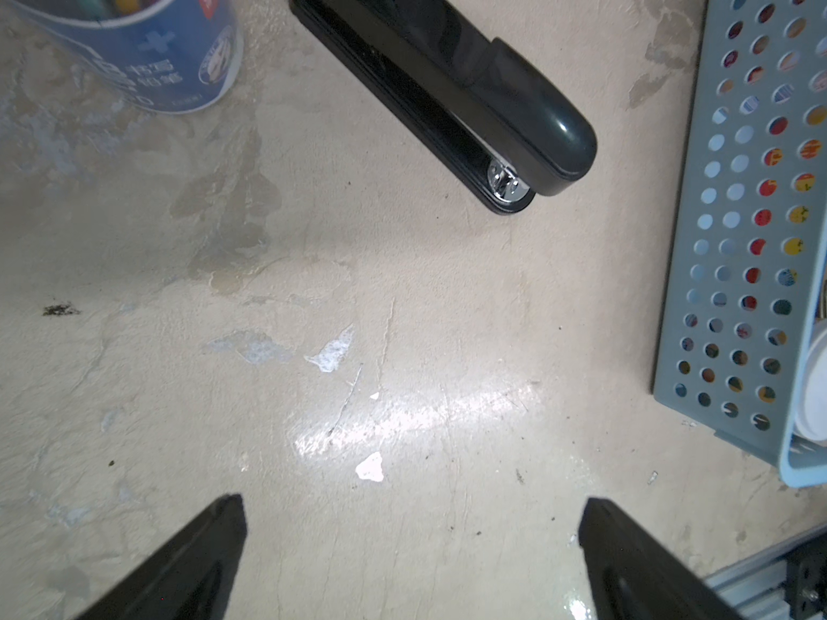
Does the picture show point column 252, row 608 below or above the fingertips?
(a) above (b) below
b

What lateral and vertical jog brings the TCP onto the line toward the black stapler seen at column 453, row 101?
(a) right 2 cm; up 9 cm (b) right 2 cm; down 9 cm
a

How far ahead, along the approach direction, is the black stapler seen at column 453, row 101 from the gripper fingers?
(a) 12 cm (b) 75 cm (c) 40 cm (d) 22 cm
a

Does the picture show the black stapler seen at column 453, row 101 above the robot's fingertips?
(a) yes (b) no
a

